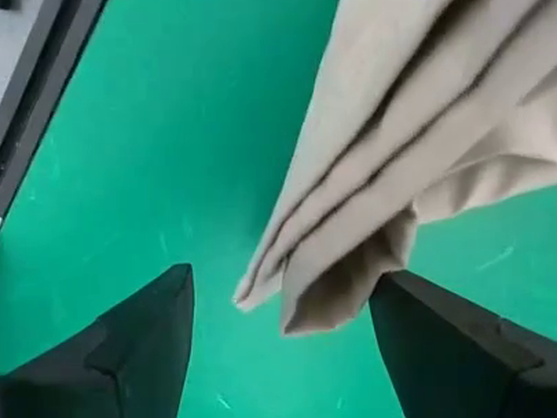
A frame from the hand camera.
What's the camera depth reading for point <275, 55> (cm)? Format: JSON
Answer:
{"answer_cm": 16.2}
the camera and point <530, 112> less than 35 cm apart? Format: JSON
Answer:
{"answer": true}
Distance of point <553, 161> from the lens (cm)? Format: JSON
Answer:
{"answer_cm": 15.8}
Estimate depth: point <241, 106>. Answer in cm. Format: JSON
Answer:
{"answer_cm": 16.6}
Give me the range from the camera to point <128, 267>. Answer in cm. Format: JSON
Answer:
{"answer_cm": 18.3}
the depth at point <212, 191> (cm)? Format: JSON
Answer:
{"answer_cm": 17.4}
